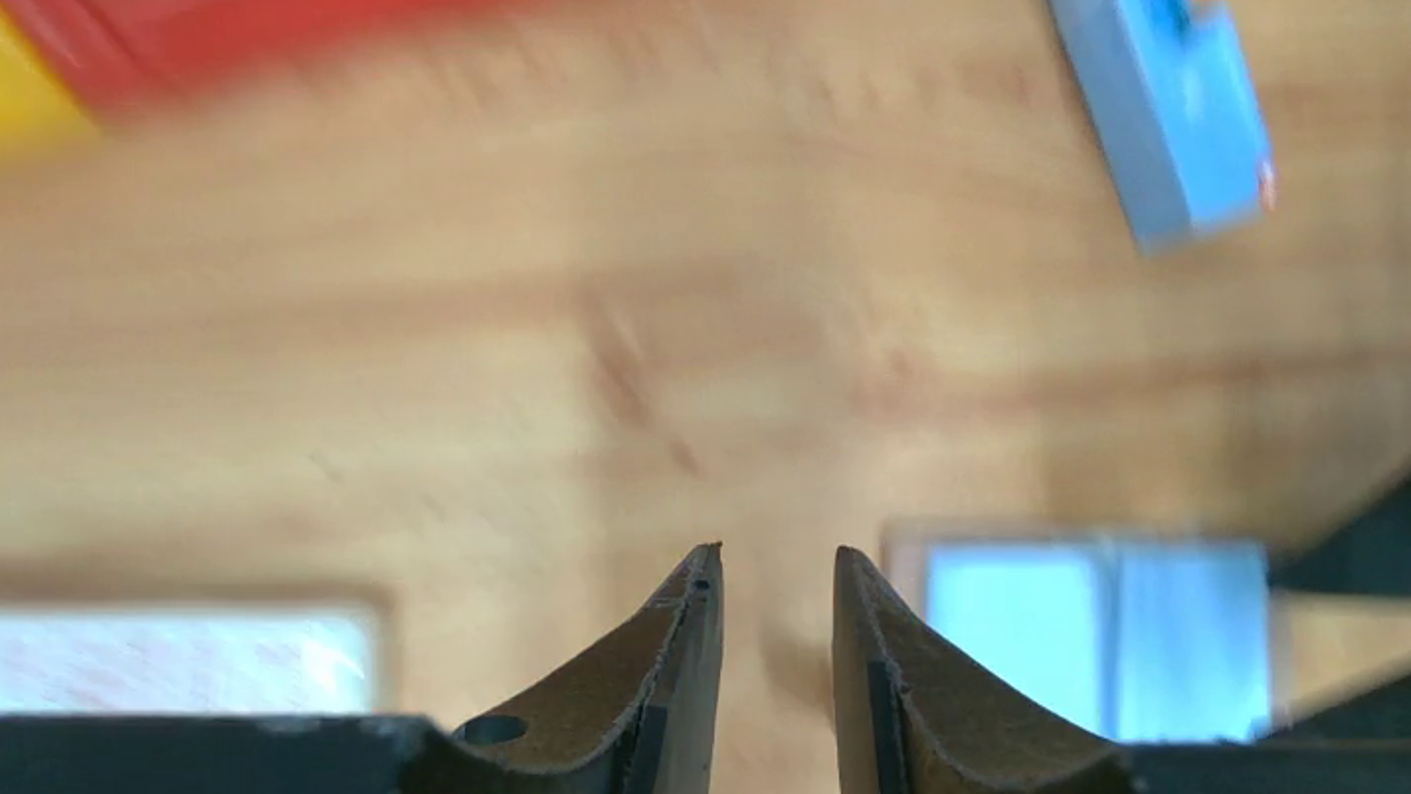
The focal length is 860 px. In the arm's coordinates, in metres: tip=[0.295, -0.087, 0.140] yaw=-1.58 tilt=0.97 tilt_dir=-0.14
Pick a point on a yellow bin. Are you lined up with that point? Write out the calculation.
Yellow bin: pixel (0, 107)
Going straight down, the gripper lands at: (702, 541)
Error right in the image ≈ -0.174 m
Error up in the image ≈ 0.104 m
Image right, in the arm's axes = (cos(yaw), sin(yaw)) = (cos(-1.58), sin(-1.58)) = (-0.009, -1.000)
Image up, in the arm's axes = (-sin(yaw), cos(yaw)) = (1.000, -0.009)
Move = error right * image right + error up * image up = -0.174 * (-0.009, -1.000) + 0.104 * (1.000, -0.009) = (0.106, 0.173) m
Target = tip + move = (0.295, -0.087) + (0.106, 0.173) = (0.401, 0.086) m
Distance to move = sqrt(0.106^2 + 0.173^2) = 0.203 m
Lined up (within 0.02 m)? 0.203 >= 0.02, so no
